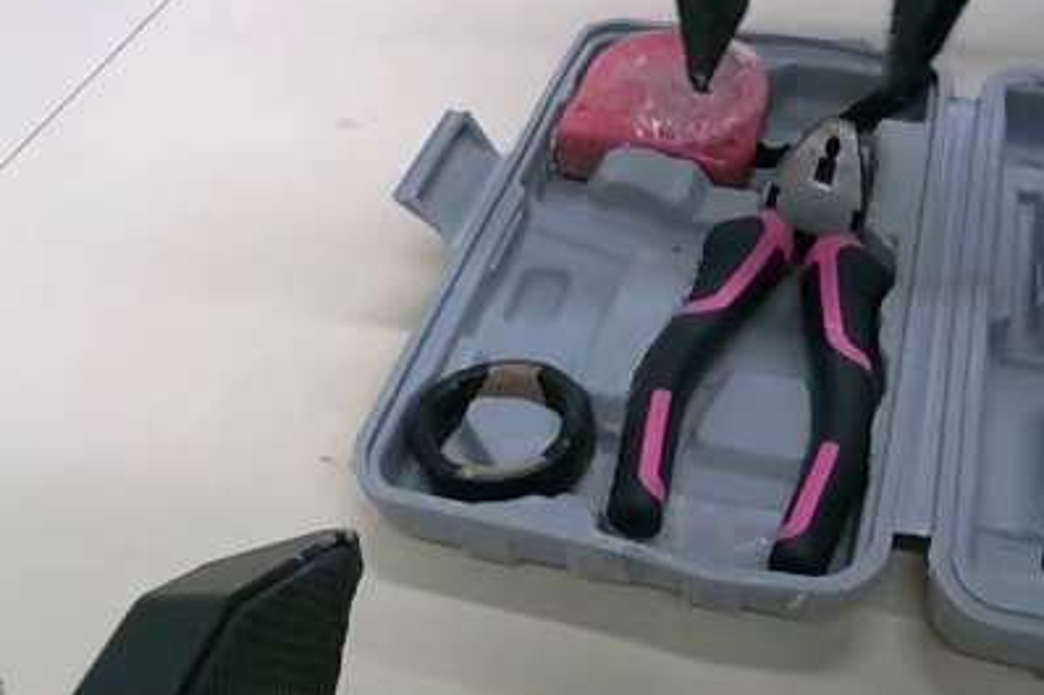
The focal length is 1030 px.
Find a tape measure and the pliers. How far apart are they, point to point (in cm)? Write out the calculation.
Tape measure: pixel (657, 100), depth ≈ 30.8 cm
Pliers: pixel (840, 381), depth ≈ 24.1 cm
Difference across the image ≈ 9.9 cm
Depth difference = 30.8 - 24.1 = 6.7 cm
Distance = √(difference across the image² + depth difference²) = √(9.9² + 6.7²) = 12.0 cm
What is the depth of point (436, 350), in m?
0.258
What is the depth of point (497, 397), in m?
0.256
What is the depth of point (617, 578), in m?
0.223
